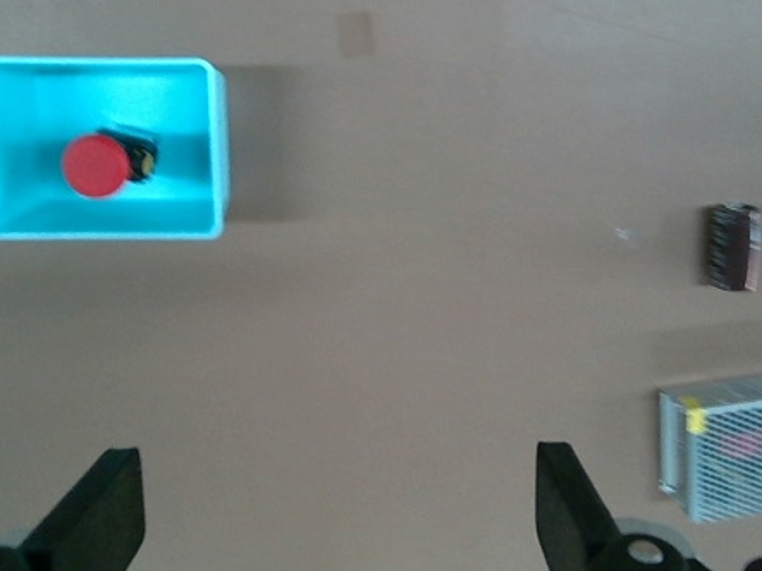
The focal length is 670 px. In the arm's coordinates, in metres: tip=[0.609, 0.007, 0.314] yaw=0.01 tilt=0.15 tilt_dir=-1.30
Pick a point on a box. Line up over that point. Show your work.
Box: pixel (222, 140)
Spot straight below the gripper: (352, 191)
Offset right in the image ≈ -0.081 m
Offset up in the image ≈ 0.045 m
Image right, in the arm's axes = (cos(yaw), sin(yaw)) = (cos(0.01), sin(0.01)) = (1.000, 0.010)
Image up, in the arm's axes = (-sin(yaw), cos(yaw)) = (-0.010, 1.000)
Move = offset right × image right + offset up × image up = -0.081 × (1.000, 0.010) + 0.045 × (-0.010, 1.000) = (-0.081, 0.044) m
New position = tip + move = (0.609, 0.007) + (-0.081, 0.044) = (0.528, 0.051) m
Length of the move = √((-0.081)² + 0.044²) = 0.092 m
Lined up before moving (within 0.02 m)? 0.092 ≥ 0.02, so no
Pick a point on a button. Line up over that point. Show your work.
Button: pixel (93, 165)
Spot straight below the gripper: (352, 191)
Offset right in the image ≈ -0.148 m
Offset up in the image ≈ 0.037 m
Image right, in the arm's axes = (cos(yaw), sin(yaw)) = (cos(0.01), sin(0.01)) = (1.000, 0.010)
Image up, in the arm's axes = (-sin(yaw), cos(yaw)) = (-0.010, 1.000)
Move = offset right × image right + offset up × image up = -0.148 × (1.000, 0.010) + 0.037 × (-0.010, 1.000) = (-0.148, 0.036) m
New position = tip + move = (0.609, 0.007) + (-0.148, 0.036) = (0.461, 0.043) m
Length of the move = √((-0.148)² + 0.036²) = 0.152 m
Lined up before moving (within 0.02 m)? 0.152 ≥ 0.02, so no
